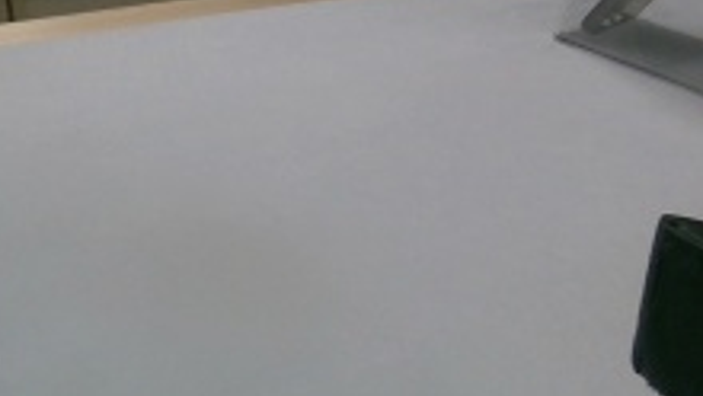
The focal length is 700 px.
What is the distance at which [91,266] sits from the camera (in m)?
0.237

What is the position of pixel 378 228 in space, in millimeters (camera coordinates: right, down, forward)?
(10, 12, 281)

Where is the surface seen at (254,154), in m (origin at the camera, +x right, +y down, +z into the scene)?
(-0.046, -0.020, 0.317)

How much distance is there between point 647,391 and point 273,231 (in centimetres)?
13.5

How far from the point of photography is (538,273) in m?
0.268

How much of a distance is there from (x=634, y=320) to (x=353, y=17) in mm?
294

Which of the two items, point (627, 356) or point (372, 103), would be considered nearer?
point (627, 356)

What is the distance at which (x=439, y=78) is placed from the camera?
0.413m

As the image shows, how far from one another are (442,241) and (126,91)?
0.186 metres

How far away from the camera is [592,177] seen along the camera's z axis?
33.7cm

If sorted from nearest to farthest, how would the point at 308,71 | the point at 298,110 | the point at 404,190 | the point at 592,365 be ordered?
the point at 592,365, the point at 404,190, the point at 298,110, the point at 308,71

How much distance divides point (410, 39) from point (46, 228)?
281 mm

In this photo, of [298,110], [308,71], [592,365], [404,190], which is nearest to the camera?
[592,365]

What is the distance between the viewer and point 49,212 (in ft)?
0.852

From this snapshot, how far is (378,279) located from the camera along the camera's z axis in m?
0.254

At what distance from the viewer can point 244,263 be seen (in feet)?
0.821

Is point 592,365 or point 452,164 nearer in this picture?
point 592,365

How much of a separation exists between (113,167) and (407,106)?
16.1 centimetres

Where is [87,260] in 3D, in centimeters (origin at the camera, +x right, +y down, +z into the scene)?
(-9.5, 2.3, 23.9)

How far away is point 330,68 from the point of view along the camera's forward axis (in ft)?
1.336

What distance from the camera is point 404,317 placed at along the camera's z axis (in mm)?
238

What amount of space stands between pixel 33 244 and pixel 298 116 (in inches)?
6.04
